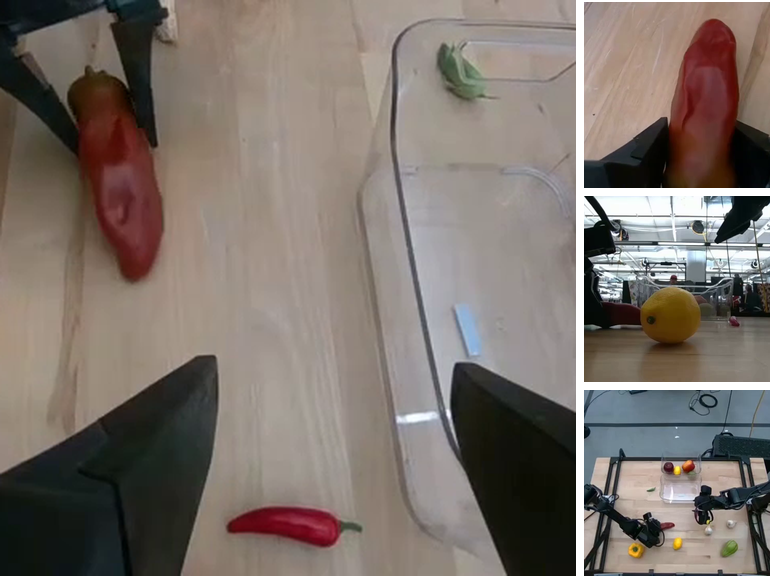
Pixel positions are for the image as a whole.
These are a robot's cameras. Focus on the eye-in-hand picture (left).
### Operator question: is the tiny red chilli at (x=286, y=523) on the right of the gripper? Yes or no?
No.

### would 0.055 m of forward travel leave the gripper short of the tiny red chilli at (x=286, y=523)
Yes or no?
Yes.

